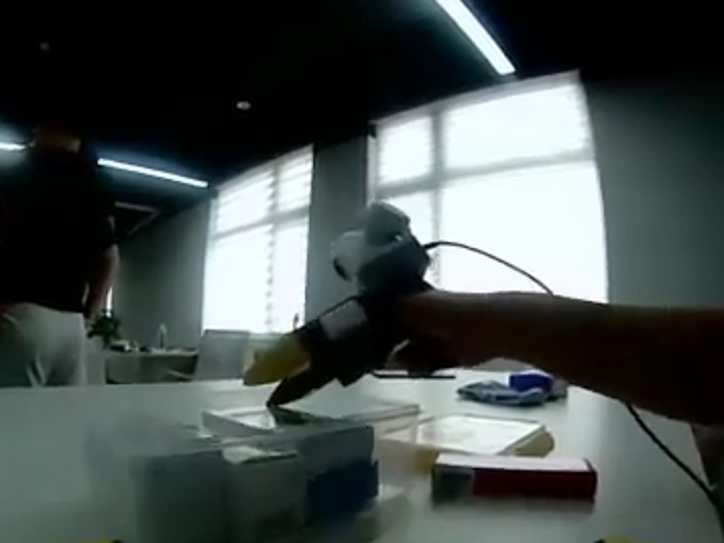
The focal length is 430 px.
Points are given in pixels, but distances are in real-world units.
How far is the point at <655, 224> to the point at <222, 365>? 2.91 m.
Camera-to-point at <287, 279> range? 3.59 m.
Estimate how far the point at <287, 279> lies from the point at <238, 249> in the physical scene. 0.85 m.
